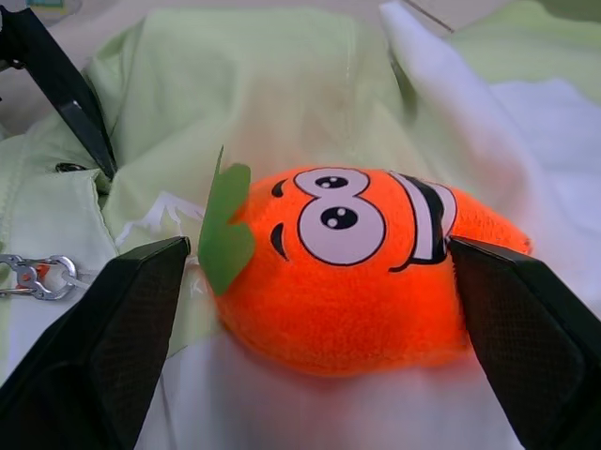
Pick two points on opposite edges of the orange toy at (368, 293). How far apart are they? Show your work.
Physical size ≈ 5.7 cm
Edge pixels: (351, 374), (394, 172)
Size in pixels = √((394 − 351)² + (374 − 172)²) = 207 px
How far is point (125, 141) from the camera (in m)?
0.146
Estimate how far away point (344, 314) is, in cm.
8.6
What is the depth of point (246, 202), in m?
0.101
